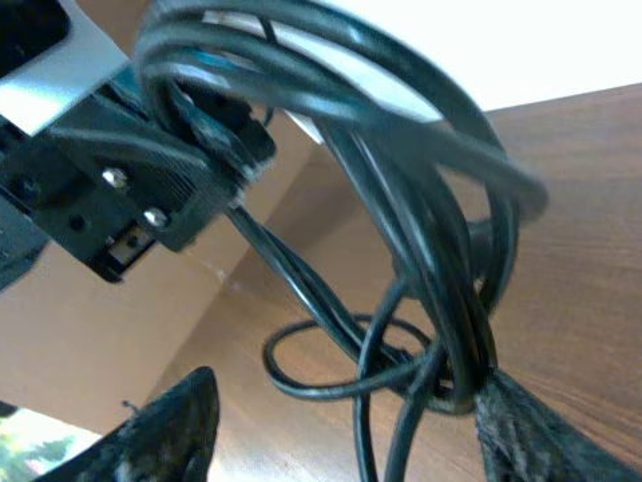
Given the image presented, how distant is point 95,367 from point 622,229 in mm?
951

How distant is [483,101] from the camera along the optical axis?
2.212 ft

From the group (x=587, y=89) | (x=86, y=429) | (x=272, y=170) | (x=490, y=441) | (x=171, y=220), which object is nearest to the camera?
(x=490, y=441)

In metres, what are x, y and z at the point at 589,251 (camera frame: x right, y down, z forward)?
(0.271, 0.010, 0.422)

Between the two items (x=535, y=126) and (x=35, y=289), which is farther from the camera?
(x=35, y=289)

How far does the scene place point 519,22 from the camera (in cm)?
52.6

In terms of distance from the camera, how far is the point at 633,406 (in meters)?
0.321

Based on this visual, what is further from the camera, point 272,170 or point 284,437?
point 272,170

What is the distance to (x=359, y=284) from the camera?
0.662 meters

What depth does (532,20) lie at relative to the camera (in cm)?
51.4

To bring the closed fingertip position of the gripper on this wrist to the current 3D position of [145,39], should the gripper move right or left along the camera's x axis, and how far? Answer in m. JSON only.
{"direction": "left", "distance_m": 0.046}

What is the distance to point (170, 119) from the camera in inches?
5.15

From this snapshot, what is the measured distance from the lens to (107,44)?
0.584ft

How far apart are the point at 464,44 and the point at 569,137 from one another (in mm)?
198

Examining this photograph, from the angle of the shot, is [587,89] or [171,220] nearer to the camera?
[171,220]

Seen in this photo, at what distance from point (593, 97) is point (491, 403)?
60.0 centimetres

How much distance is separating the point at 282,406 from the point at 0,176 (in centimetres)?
53.7

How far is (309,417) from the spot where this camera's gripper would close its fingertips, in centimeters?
51.8

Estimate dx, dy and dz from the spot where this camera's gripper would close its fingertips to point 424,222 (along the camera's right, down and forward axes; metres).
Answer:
(0.015, -0.038, -0.012)

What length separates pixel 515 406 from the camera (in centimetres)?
7.1

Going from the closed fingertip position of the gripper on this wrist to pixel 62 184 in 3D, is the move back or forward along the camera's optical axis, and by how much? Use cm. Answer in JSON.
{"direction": "forward", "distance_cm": 7.4}

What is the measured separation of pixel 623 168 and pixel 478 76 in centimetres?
27.2

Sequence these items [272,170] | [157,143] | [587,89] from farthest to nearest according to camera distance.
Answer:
[272,170], [587,89], [157,143]

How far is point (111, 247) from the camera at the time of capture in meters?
0.193

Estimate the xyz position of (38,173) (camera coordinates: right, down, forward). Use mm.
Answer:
(-103, -25, 164)

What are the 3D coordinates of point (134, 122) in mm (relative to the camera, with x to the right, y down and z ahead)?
(-60, -38, 142)
